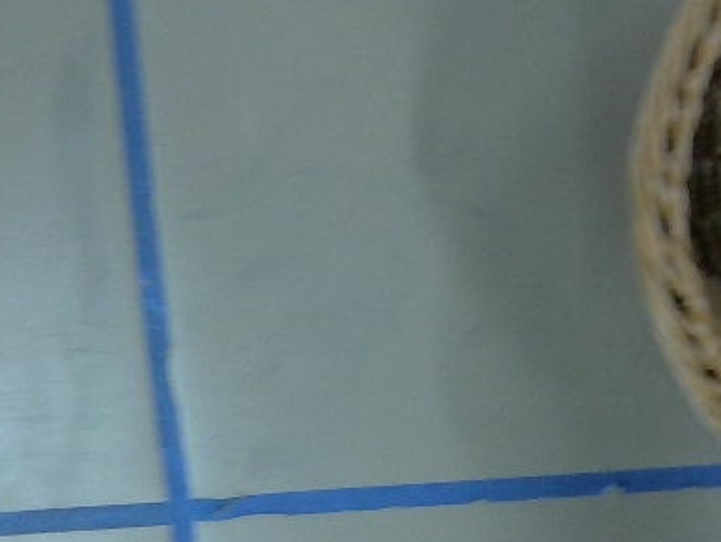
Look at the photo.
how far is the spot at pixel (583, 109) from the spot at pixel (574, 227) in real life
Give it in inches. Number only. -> 1.8
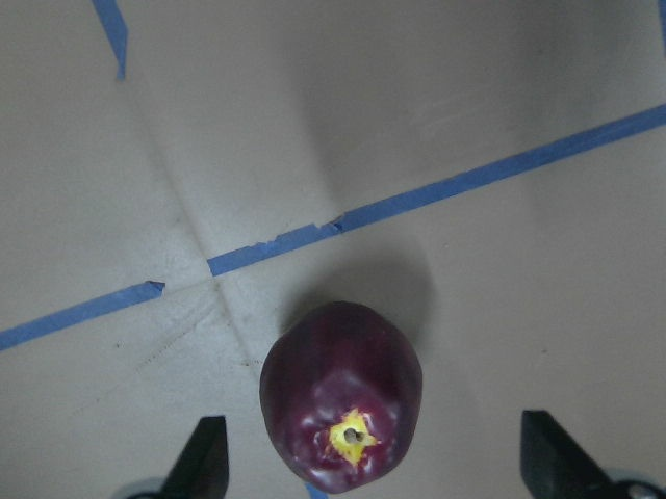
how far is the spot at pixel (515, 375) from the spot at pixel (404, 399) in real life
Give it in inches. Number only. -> 4.2
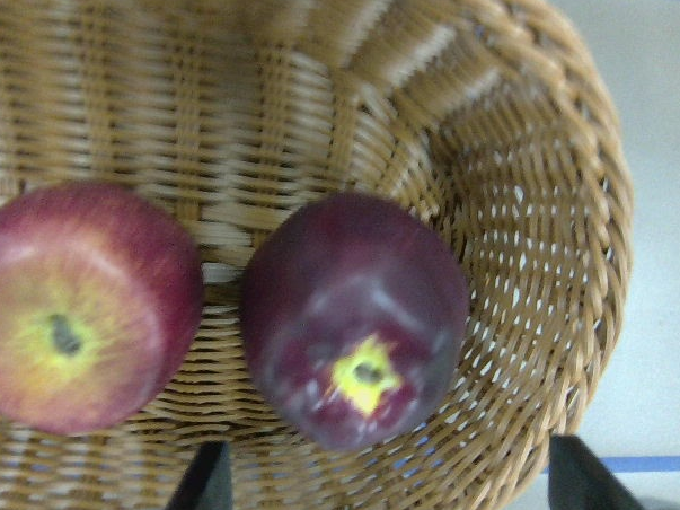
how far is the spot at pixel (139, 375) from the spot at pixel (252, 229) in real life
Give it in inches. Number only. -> 3.1
